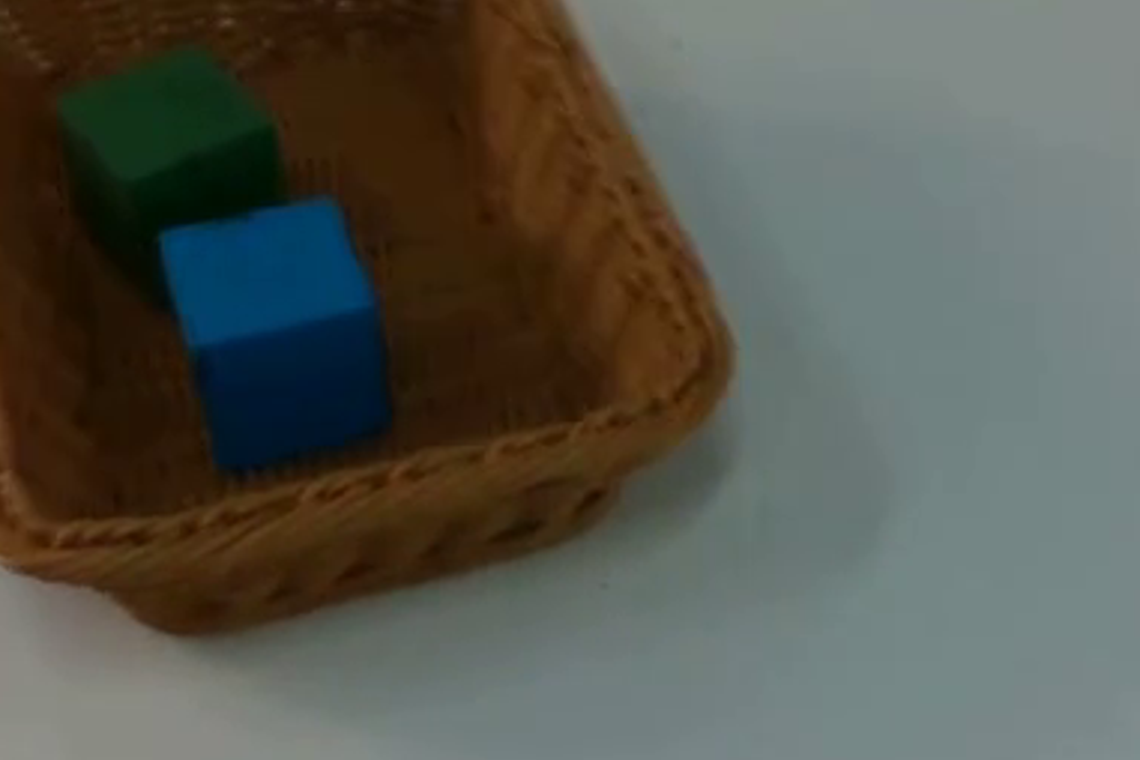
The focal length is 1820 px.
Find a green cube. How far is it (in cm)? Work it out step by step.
Position in the image: (169, 142)
Edges: (87, 224), (241, 86)
Size in pixels = sqrt((241 - 87)^2 + (224 - 86)^2) = 207 px
Actual size ≈ 6.4 cm
Depth = focal length * actual size / size in pixels = 1820 * 6.4 / 207 = 56.3 cm
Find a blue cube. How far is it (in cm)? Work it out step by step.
Position in the image: (276, 300)
Edges: (252, 217), (316, 454)
Size in pixels = sqrt((316 - 252)^2 + (454 - 217)^2) = 245 px
Actual size ≈ 6.9 cm
Depth = focal length * actual size / size in pixels = 1820 * 6.9 / 245 = 51.3 cm
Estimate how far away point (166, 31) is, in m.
0.636
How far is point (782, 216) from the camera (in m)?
0.611
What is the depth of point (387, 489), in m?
0.445
